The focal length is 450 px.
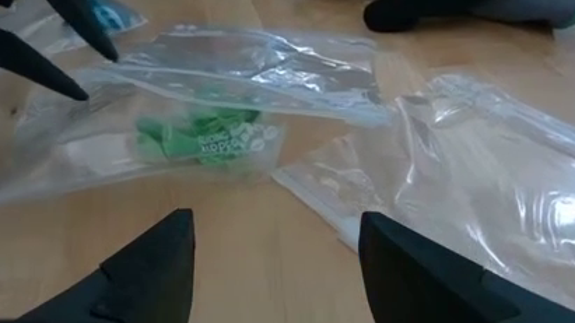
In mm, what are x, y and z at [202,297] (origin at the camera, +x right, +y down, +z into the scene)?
(-34, 54, 178)

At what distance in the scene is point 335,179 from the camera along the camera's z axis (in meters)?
0.23

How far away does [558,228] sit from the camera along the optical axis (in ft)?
0.70

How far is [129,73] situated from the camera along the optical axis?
0.30 meters

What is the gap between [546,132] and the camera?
26.7cm

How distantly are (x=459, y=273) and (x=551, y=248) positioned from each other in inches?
6.08

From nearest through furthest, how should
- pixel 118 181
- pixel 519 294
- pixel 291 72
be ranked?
pixel 519 294 → pixel 118 181 → pixel 291 72

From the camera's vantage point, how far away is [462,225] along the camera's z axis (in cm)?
21.3

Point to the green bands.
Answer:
[203, 137]

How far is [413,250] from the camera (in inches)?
3.33

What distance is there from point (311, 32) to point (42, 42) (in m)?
0.21

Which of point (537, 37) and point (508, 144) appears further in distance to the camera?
point (537, 37)

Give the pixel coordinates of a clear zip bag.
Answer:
(197, 88)

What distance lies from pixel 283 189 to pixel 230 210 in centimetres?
2.9

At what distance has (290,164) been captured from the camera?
0.24m

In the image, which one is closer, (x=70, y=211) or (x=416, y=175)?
(x=70, y=211)

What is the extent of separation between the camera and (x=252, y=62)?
31.7 cm

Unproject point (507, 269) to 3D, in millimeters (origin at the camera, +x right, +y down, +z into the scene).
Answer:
(87, 43, 196)

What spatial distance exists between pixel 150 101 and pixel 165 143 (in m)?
0.04
